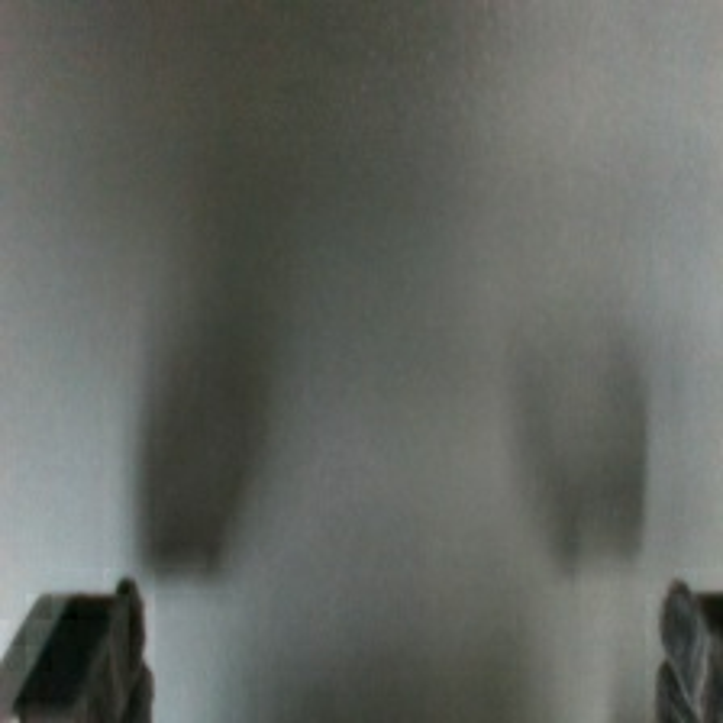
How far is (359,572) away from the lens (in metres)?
0.099

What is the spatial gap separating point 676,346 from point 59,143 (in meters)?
0.110

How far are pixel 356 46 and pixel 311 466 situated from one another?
0.043 meters

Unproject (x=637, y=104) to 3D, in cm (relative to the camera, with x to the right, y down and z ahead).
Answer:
(4.7, -2.5, 8.9)

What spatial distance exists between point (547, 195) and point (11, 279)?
3.64 inches

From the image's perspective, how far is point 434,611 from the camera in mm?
100

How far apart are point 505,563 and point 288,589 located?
42 mm

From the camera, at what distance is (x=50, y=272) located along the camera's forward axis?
0.286 ft

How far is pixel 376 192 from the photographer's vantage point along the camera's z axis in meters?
0.089

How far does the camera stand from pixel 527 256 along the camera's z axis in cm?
9.2

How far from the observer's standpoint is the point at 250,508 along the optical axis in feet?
0.314

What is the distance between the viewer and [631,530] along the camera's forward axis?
0.100 metres

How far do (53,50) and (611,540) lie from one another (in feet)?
0.364

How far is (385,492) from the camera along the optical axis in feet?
0.317

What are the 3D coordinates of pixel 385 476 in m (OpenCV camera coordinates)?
(0.004, 0.013, 0.096)

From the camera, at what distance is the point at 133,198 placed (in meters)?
0.087

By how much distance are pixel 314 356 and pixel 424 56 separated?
0.115 ft

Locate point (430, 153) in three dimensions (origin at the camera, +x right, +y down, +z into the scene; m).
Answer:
(0.011, -0.020, 0.089)
